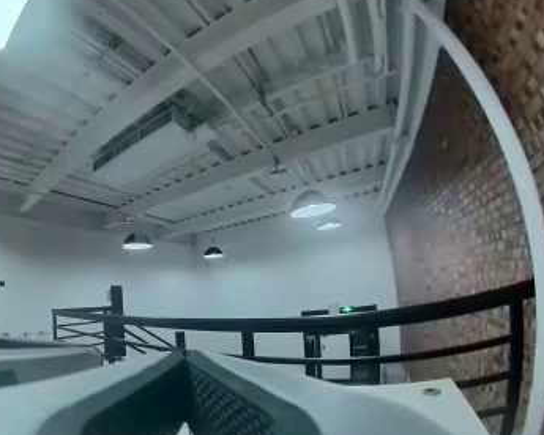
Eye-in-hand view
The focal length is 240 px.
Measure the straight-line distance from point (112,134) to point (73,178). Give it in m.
1.844m
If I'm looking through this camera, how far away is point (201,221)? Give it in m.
5.903m
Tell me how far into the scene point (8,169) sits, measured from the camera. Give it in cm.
202.7cm
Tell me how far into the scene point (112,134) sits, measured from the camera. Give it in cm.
190.4cm
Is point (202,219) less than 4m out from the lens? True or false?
False
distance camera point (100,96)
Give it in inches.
69.0in
